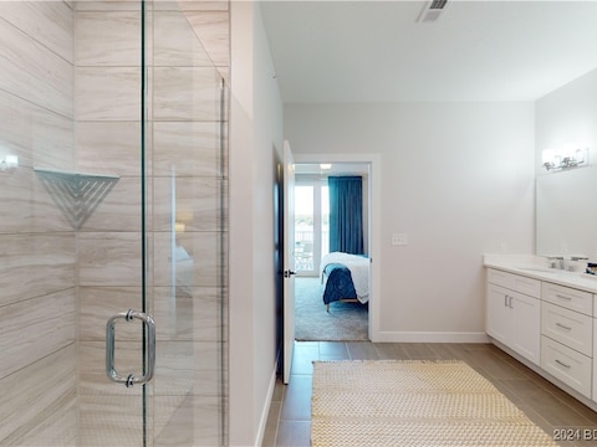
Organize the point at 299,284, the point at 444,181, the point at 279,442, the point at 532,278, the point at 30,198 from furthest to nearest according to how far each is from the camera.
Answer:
the point at 299,284 → the point at 444,181 → the point at 532,278 → the point at 279,442 → the point at 30,198

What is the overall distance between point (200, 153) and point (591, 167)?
3.35 metres

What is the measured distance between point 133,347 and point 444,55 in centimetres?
292

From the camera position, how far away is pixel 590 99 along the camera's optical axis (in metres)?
2.98

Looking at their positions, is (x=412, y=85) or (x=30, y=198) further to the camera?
(x=412, y=85)

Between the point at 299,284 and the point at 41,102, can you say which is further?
the point at 299,284

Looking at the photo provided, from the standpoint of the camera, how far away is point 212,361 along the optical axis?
168 cm

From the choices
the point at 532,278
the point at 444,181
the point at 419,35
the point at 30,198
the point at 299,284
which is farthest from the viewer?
the point at 299,284

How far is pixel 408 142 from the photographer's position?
3717mm

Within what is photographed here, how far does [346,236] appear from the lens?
7.69 metres

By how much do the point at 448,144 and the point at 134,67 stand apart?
10.5ft

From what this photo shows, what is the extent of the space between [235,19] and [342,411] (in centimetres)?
247

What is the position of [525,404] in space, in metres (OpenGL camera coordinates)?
(1.63, -1.30, -2.41)

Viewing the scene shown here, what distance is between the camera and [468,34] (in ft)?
7.88

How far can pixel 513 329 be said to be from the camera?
3.12 m

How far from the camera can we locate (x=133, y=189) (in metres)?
1.53

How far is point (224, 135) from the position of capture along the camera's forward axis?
1765mm

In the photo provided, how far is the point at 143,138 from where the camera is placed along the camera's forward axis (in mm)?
1159

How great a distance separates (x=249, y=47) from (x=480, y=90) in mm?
2666

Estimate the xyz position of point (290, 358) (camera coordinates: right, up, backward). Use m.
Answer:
(-0.07, -1.15, -2.90)

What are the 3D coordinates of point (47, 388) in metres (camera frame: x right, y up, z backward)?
(-1.15, -0.76, -1.58)

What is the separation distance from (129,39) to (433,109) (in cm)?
311

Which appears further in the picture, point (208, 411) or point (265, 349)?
point (265, 349)
